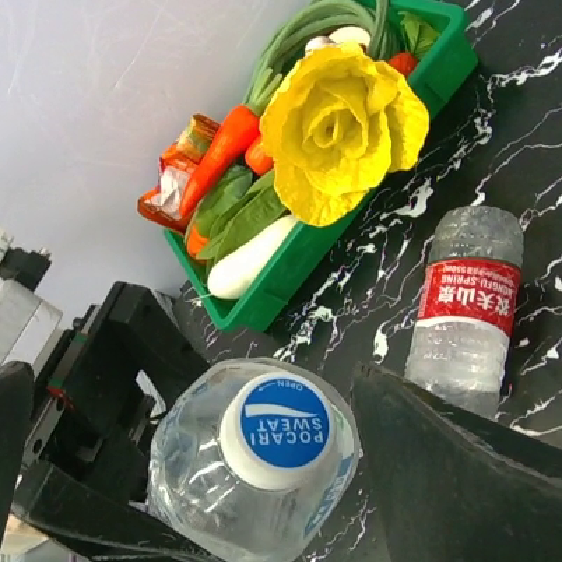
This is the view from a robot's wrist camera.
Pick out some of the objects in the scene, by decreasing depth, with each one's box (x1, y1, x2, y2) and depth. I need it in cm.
1. orange carrot: [186, 225, 208, 260], 67.0 cm
2. green leafy vegetable: [186, 165, 253, 239], 64.2 cm
3. green leafy vegetable: [199, 172, 273, 263], 63.5 cm
4. orange carrot: [179, 105, 260, 219], 62.2 cm
5. orange carrot: [245, 137, 274, 176], 62.1 cm
6. green leafy vegetable: [206, 171, 287, 271], 60.0 cm
7. white radish: [207, 215, 298, 299], 58.7 cm
8. orange carrot: [387, 52, 418, 77], 53.0 cm
9. green leafy vegetable: [400, 11, 440, 60], 52.9 cm
10. yellow cabbage: [260, 43, 429, 226], 45.7 cm

